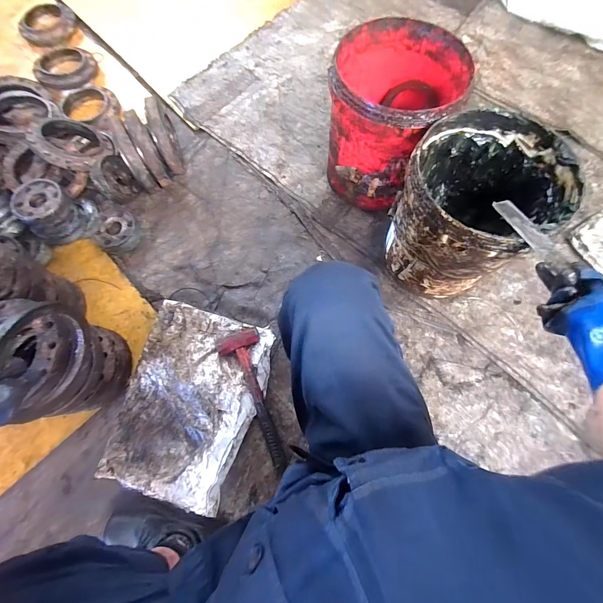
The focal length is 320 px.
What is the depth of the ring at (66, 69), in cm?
105.2
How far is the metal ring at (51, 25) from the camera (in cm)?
116.5
